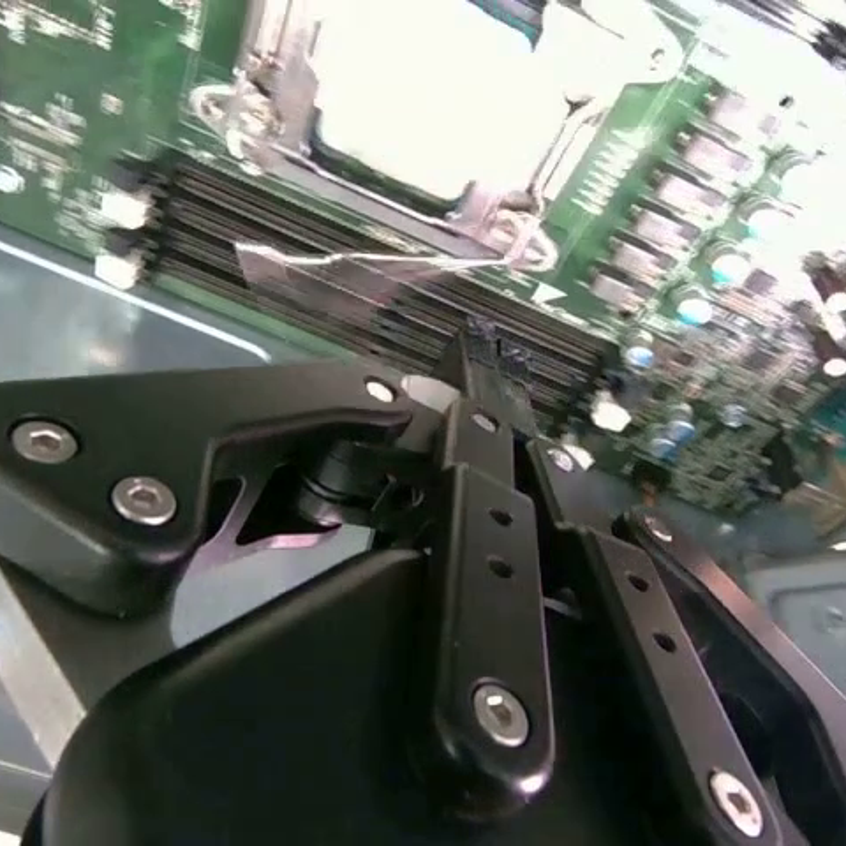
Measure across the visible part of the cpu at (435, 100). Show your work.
Actual size ≈ 5.7 cm
Endpoints: (318, 100), (561, 100)
Apparent size = 561 − 318 = 243 px
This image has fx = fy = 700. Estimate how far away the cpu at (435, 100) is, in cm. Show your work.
Distance = focal length × actual size ÷ apparent size = 700 × 5.7 ÷ 243 = 16.4 cm
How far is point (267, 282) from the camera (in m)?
0.210
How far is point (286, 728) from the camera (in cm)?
6.0
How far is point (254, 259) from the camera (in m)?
0.205
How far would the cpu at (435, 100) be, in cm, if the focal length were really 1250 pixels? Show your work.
Distance = focal length × actual size ÷ apparent size = 1250 × 5.7 ÷ 243 = 29.3 cm
